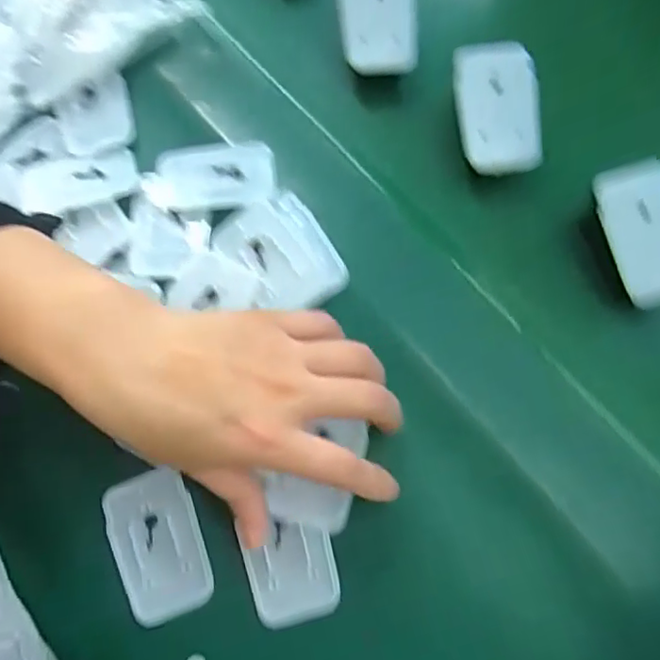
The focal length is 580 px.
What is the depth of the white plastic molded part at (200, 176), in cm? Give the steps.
Opposite edges: (141, 185), (275, 170)
Physical size ≈ 8.1 cm
Size in pixels = sqrt((275 - 141)^2 + (185 - 170)^2) = 135 px
Distance from the camera = focal length * physical size / size in pixels = 580 * 8.1 / 135 = 34.8 cm
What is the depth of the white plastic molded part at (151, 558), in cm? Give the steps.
Opposite edges: (136, 476), (180, 615)
Physical size ≈ 7.6 cm
Size in pixels = sqrt((180 - 136)^2 + (615 - 476)^2) = 146 px
Distance from the camera = focal length * physical size / size in pixels = 580 * 7.6 / 146 = 30.2 cm
